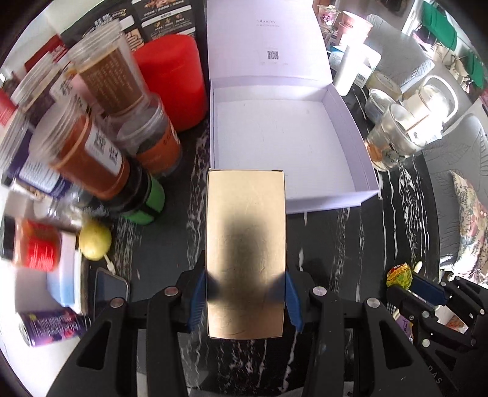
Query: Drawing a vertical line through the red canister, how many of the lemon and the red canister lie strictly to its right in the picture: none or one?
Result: none
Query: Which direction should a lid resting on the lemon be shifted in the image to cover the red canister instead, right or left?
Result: right
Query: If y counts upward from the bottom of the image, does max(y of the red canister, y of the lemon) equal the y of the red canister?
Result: yes
